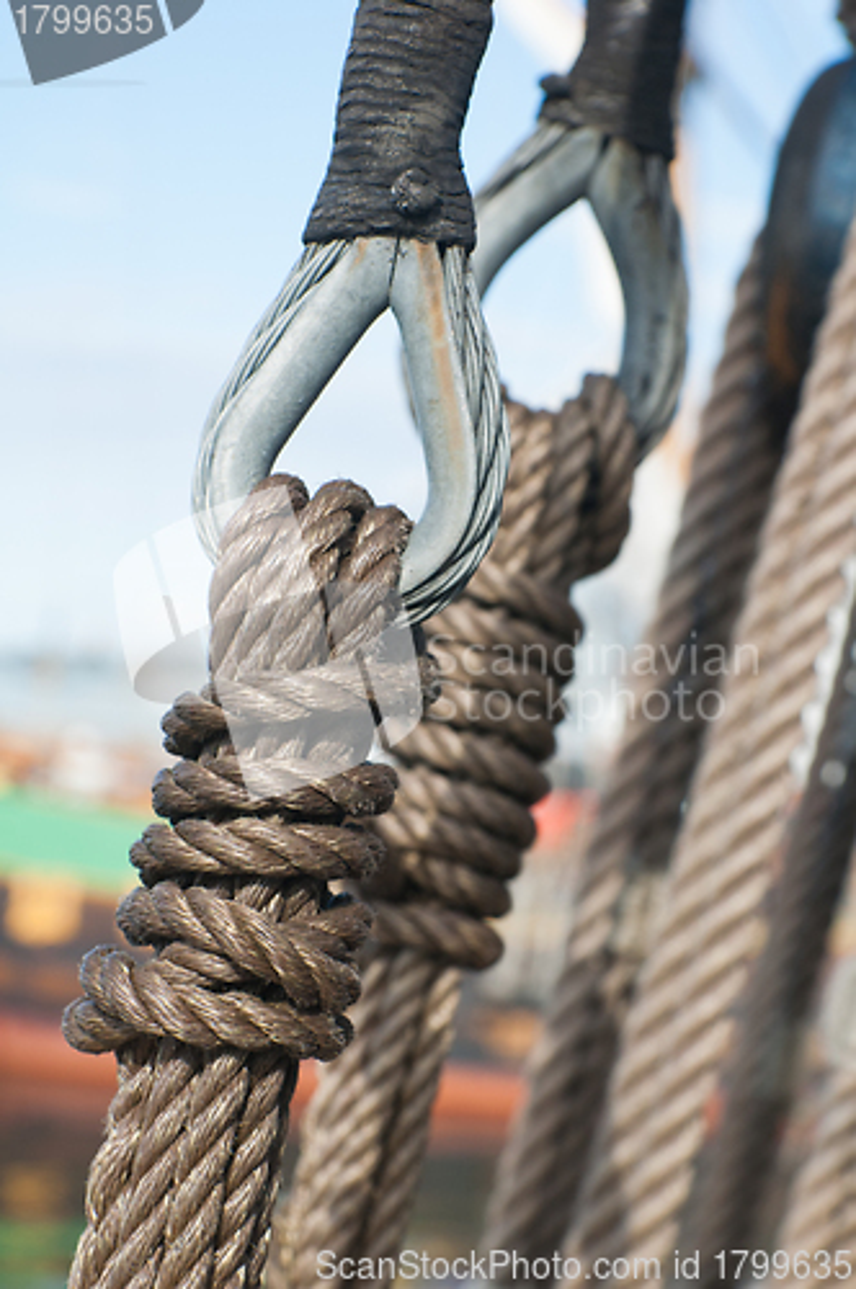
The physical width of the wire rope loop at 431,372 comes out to 10.1 centimetres.
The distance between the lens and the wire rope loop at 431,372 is 54.6 centimetres.
